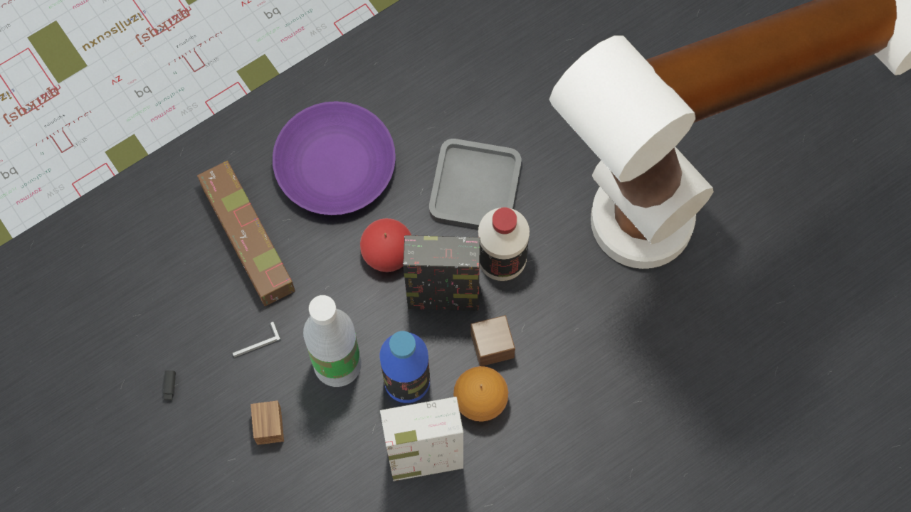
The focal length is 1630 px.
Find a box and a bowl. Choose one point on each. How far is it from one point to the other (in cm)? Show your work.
Box: at (246, 233), depth ≈ 205.9 cm
Bowl: at (334, 158), depth ≈ 213.1 cm
Gap across the image ≈ 14.5 cm
Depth gap = 213.1 - 205.9 = 7.2 cm
Total distance = √(gap across the image² + depth gap²) = √(14.5² + 7.2²) = 16.2 cm
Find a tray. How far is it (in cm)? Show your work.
Position in the image: (472, 181)
Edge pixels: (435, 178), (515, 192)
Size in the image = √((515 - 435)² + (192 - 178)²) = 81 px
Real size ≈ 10.8 cm
Depth = focal length × real size / size in the image = 1630 × 10.8 / 81 = 217.3 cm
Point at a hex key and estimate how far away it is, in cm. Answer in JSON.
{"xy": [260, 343], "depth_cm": 204.5}
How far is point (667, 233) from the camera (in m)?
1.992
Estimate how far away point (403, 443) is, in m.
1.814
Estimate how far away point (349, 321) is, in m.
1.905
